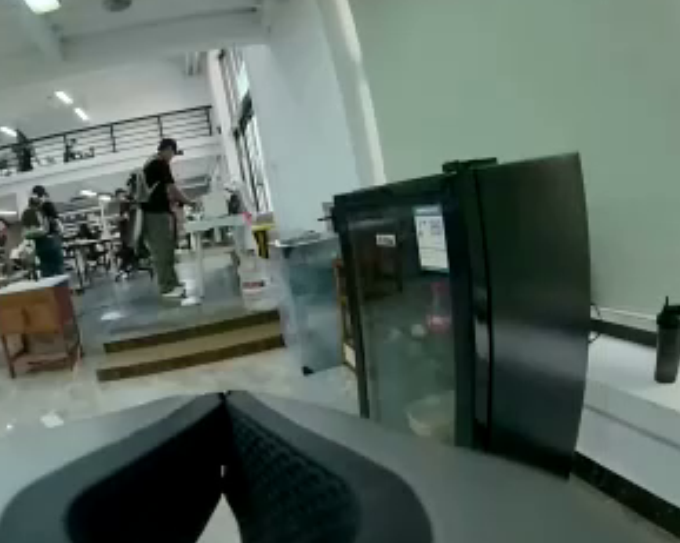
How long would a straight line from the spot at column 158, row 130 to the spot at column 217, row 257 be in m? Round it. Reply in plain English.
That's roughly 2.3 metres.

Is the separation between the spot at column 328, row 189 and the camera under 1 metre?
no

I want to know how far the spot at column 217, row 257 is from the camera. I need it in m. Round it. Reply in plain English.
Looks like 3.9 metres.

